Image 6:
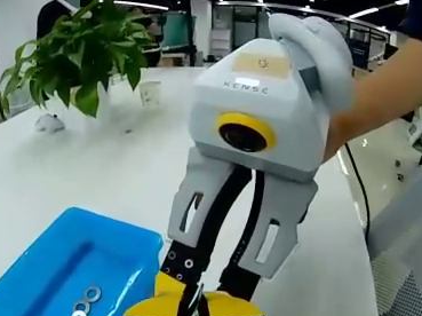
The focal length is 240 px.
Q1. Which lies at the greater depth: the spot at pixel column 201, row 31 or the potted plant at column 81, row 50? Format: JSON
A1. {"answer": "spot at pixel column 201, row 31"}

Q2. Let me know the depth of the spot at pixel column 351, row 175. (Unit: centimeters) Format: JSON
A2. {"answer_cm": 195.1}

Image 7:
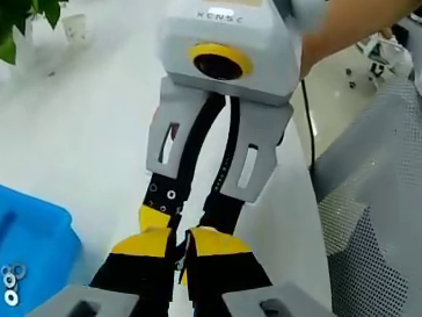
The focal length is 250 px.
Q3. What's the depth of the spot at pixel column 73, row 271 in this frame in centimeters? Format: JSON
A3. {"answer_cm": 18.8}

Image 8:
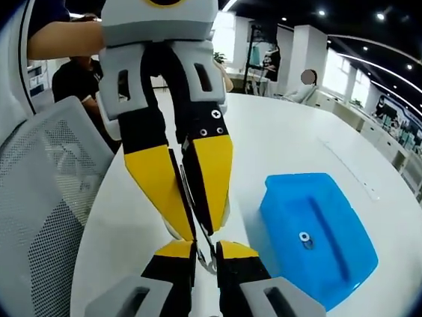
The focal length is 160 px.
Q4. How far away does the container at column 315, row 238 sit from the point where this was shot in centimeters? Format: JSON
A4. {"answer_cm": 16.3}

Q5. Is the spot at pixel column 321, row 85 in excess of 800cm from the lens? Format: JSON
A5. {"answer": false}

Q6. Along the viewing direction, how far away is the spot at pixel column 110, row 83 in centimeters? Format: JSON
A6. {"answer_cm": 7.0}

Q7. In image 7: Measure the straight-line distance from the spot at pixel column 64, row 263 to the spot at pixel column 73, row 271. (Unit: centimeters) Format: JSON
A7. {"answer_cm": 1.9}

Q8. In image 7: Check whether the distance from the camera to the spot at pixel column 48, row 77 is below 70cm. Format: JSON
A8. {"answer": true}

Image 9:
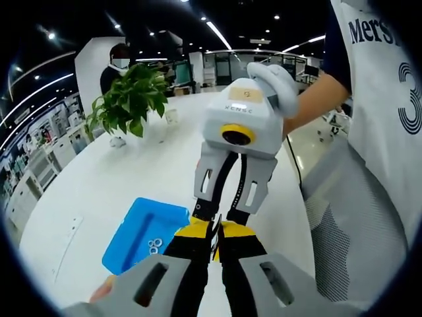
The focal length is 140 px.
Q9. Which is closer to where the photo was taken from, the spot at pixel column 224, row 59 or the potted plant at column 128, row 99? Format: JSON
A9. {"answer": "potted plant at column 128, row 99"}

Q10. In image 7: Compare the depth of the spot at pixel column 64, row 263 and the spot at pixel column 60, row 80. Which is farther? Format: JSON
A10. {"answer": "spot at pixel column 60, row 80"}

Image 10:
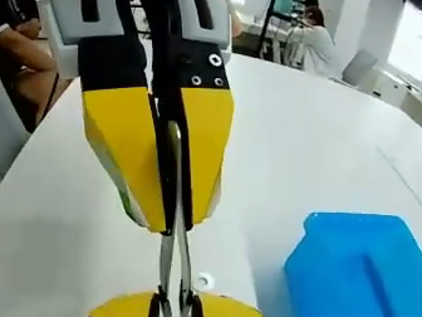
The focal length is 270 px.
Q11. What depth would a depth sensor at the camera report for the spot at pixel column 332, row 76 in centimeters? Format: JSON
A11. {"answer_cm": 191.5}

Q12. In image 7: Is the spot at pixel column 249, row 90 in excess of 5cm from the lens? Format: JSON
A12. {"answer": true}

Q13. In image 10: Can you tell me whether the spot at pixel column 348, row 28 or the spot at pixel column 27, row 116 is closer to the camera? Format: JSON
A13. {"answer": "spot at pixel column 27, row 116"}

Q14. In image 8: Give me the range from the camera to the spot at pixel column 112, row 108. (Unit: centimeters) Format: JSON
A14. {"answer_cm": 6.8}

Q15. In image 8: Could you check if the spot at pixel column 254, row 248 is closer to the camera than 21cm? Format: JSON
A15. {"answer": true}

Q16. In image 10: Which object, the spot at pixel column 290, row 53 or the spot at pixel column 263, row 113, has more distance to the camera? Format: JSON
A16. {"answer": "spot at pixel column 290, row 53"}

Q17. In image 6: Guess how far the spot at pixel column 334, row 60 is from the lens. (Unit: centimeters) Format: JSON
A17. {"answer_cm": 9.8}

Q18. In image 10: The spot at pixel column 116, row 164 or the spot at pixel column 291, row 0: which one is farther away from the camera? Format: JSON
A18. {"answer": "spot at pixel column 291, row 0"}

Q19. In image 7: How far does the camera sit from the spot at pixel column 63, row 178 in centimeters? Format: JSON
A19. {"answer_cm": 26.0}

